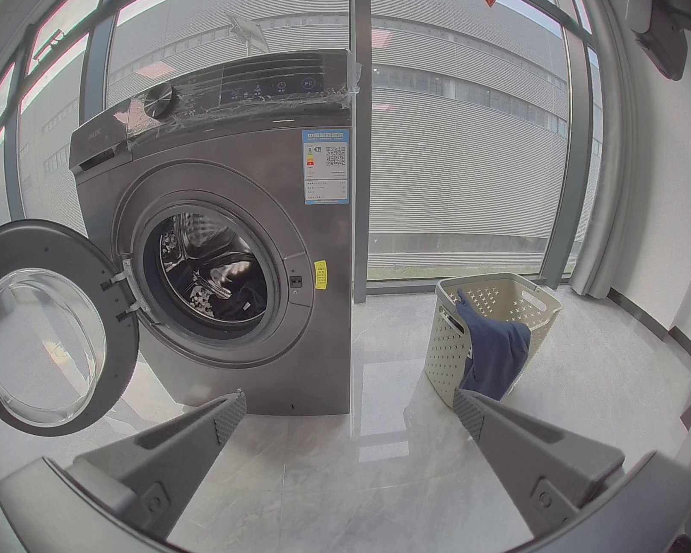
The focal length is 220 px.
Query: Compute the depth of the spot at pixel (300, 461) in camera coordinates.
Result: Approx. 47.1 cm
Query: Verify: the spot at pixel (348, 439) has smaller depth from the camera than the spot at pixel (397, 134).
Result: Yes
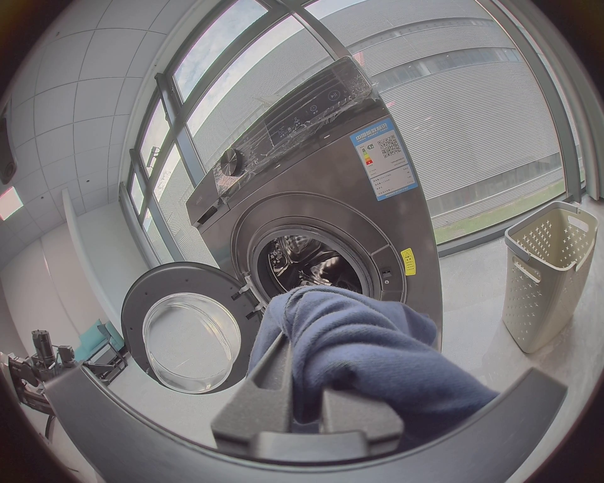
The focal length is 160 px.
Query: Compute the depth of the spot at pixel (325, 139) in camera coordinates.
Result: Approx. 22.8 cm
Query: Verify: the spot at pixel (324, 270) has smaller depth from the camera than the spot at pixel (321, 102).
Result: No
